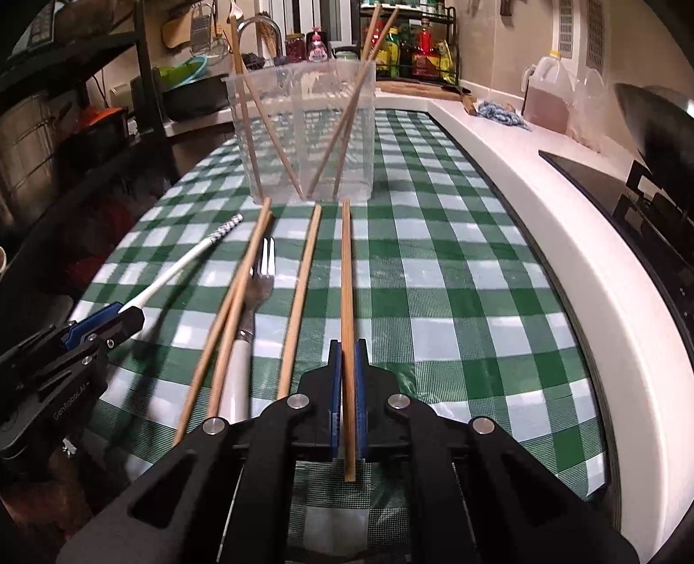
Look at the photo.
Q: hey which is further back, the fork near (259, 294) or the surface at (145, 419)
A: Farther: the fork near (259, 294)
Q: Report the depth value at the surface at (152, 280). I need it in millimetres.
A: Looks like 217 mm.
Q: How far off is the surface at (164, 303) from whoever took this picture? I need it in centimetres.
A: About 19.7 cm from the camera.
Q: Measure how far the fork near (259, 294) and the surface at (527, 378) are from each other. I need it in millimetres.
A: Roughly 201 mm.
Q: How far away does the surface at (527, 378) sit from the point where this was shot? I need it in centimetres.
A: Looks like 14.3 cm.
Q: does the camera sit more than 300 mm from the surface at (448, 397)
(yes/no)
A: no
